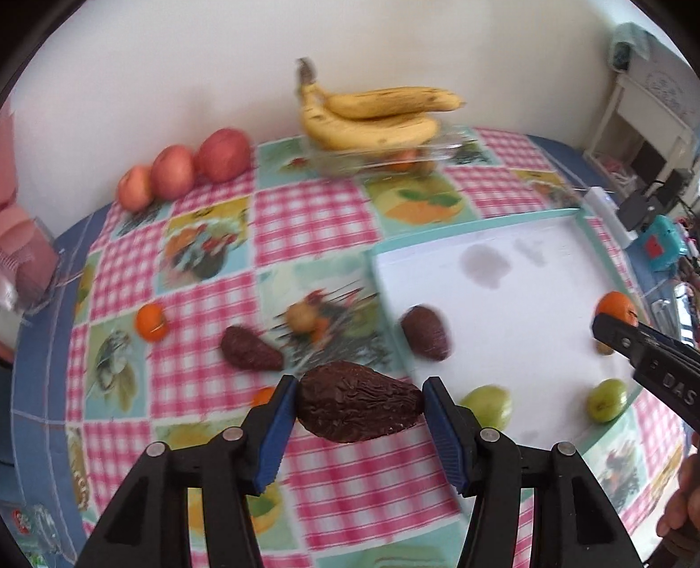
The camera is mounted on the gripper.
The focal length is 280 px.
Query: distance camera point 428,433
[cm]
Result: I'd say 17.5 centimetres.
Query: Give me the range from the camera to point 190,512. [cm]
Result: Approximately 13.5 centimetres.
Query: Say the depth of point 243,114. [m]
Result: It's about 0.331 metres away.
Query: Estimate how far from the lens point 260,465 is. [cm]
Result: Somewhere near 5.9 centimetres.
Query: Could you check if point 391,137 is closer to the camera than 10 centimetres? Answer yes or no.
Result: No
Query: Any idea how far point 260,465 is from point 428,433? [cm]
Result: 15.5 centimetres or so.
